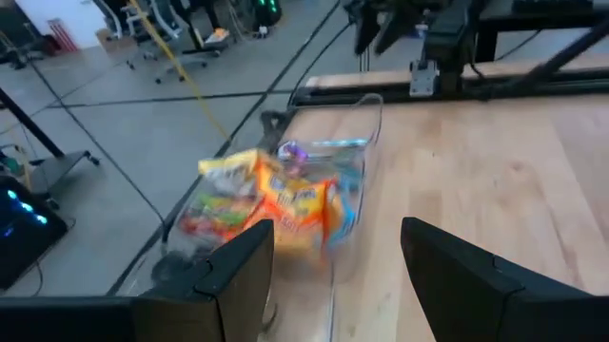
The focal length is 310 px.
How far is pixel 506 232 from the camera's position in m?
0.415

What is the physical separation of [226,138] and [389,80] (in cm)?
189.8

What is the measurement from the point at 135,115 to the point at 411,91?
131.52 inches

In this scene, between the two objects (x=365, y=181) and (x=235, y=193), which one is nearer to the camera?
(x=235, y=193)

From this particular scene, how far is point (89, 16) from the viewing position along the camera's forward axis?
208.69 inches

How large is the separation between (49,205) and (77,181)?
32.5 cm

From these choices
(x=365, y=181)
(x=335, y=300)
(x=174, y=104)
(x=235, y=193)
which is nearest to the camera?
(x=335, y=300)

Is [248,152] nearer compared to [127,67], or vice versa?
[248,152]

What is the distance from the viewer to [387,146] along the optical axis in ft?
1.991

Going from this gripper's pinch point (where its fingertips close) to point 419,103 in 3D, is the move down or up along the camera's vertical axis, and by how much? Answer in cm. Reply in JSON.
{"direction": "up", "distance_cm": 18.0}

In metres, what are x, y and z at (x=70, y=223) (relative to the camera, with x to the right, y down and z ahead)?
(-1.633, 0.343, 2.108)

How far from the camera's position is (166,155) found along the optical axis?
253.0 centimetres

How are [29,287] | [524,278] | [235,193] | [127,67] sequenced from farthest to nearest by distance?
[127,67] → [29,287] → [235,193] → [524,278]

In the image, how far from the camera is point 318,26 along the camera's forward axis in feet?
13.540

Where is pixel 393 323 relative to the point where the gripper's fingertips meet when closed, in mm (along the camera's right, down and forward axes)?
(93, 159, 255)

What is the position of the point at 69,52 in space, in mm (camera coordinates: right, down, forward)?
(-4611, -2367, 5928)

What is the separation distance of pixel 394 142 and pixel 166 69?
4.379 meters

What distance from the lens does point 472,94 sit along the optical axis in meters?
0.650

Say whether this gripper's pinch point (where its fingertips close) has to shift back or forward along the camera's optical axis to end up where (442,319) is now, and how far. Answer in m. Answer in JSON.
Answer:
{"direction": "back", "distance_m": 0.030}

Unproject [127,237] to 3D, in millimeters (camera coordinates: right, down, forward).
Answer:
(-1103, 391, 1874)

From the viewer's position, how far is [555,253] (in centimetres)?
38.0

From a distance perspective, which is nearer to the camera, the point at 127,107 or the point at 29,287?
the point at 29,287

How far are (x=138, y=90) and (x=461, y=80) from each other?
13.391ft

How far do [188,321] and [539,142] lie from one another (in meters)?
0.634

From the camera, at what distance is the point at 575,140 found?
0.508 m

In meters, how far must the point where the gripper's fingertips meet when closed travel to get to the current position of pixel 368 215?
0.396

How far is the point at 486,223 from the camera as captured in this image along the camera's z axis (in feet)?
1.417
